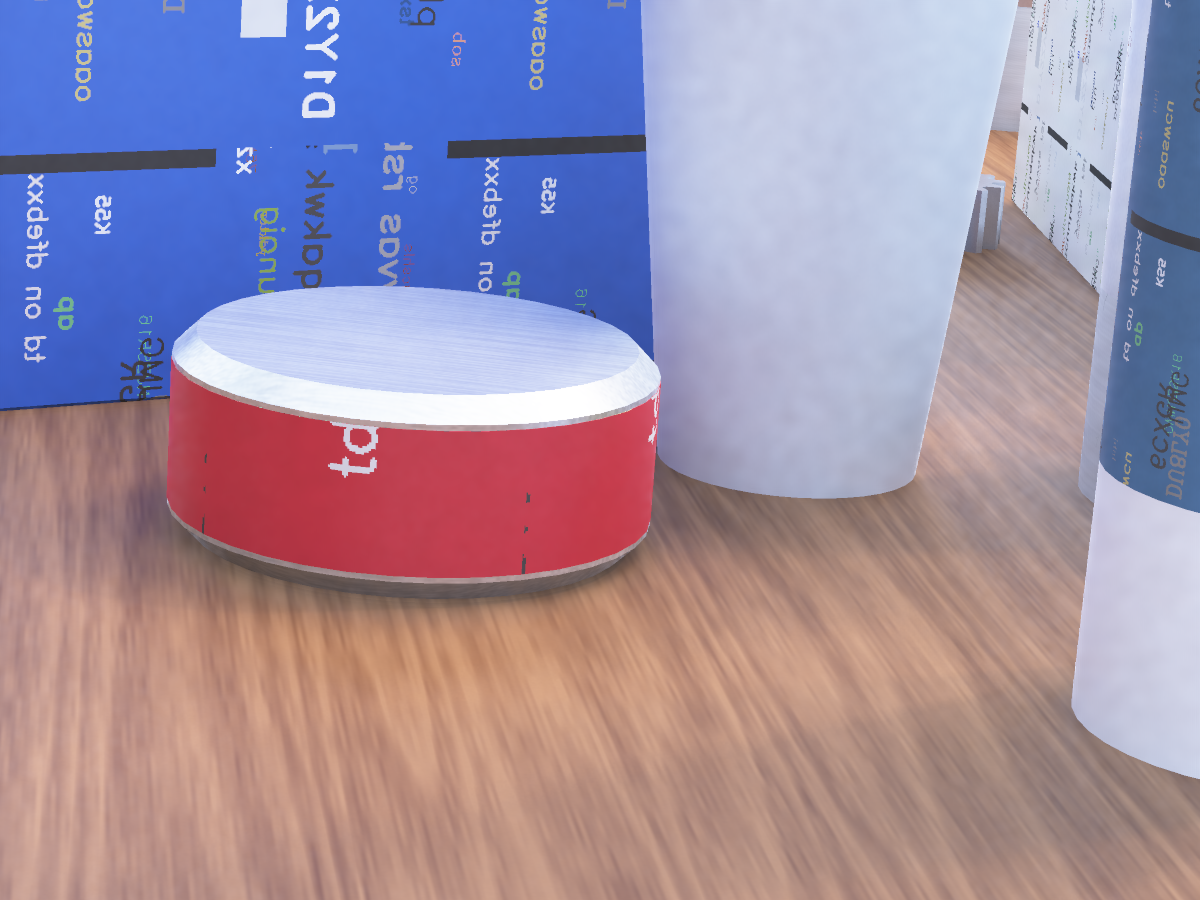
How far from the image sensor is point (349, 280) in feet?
2.118

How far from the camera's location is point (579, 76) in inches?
25.97

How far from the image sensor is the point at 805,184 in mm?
573

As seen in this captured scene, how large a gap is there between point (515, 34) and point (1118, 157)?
0.130 m

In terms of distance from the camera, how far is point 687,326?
0.595 m

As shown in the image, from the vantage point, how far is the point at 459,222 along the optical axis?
2.148ft

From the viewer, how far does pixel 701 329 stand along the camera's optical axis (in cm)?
59.2

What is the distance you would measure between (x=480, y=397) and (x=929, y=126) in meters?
0.111

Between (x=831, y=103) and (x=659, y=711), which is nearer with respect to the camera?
(x=659, y=711)

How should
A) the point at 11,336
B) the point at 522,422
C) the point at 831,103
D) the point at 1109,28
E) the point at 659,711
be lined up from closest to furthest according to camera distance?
1. the point at 659,711
2. the point at 522,422
3. the point at 831,103
4. the point at 11,336
5. the point at 1109,28

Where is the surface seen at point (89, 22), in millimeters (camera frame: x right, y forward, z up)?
(-97, 602, 81)

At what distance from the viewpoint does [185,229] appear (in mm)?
624

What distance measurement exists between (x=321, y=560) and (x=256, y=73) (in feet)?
0.460

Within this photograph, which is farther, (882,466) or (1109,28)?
(1109,28)

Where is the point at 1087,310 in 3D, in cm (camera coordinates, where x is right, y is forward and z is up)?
(11.9, 77.0, 3.4)

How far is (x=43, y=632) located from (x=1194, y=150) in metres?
0.191

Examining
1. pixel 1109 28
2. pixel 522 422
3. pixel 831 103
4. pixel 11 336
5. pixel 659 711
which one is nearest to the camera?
pixel 659 711

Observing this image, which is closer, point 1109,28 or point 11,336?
point 11,336

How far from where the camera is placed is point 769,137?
1.875 ft

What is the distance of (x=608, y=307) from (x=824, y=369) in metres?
0.102

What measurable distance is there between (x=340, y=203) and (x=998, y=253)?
0.805 ft

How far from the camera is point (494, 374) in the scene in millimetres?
529

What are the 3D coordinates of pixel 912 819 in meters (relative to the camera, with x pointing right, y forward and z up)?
(0.044, 0.445, -0.052)
